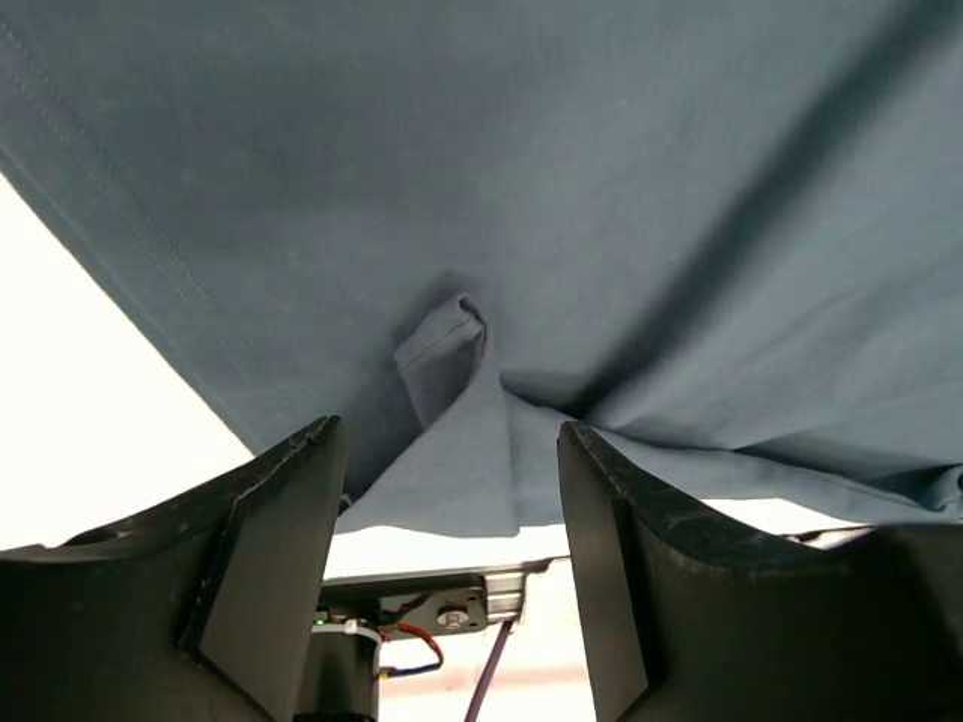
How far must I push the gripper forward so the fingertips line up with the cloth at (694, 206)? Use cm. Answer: Something like 7.3 centimetres.
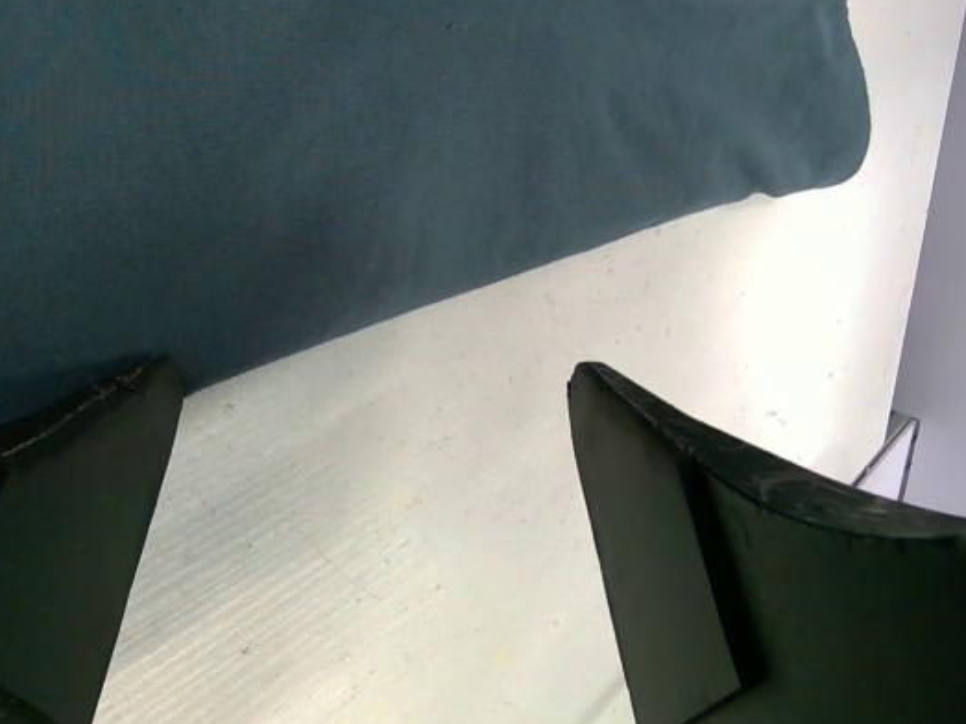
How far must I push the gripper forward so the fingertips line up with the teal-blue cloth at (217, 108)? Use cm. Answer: Something like 3.8 centimetres.
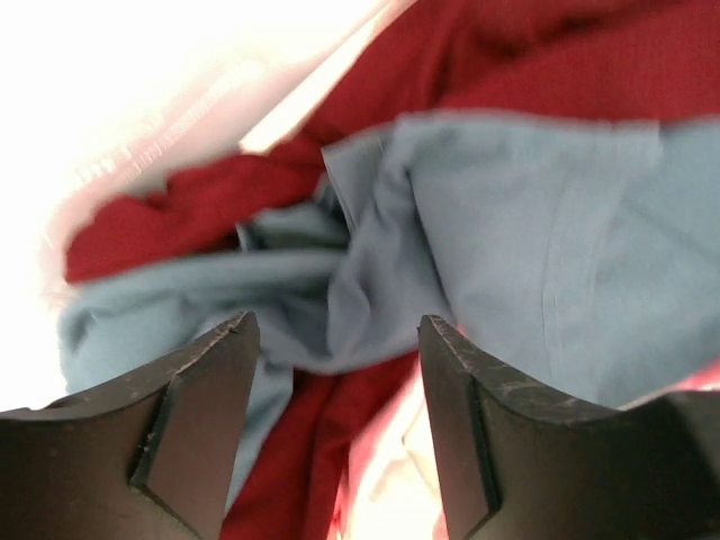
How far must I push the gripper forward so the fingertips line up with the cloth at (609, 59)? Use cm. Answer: Something like 6.1 centimetres.
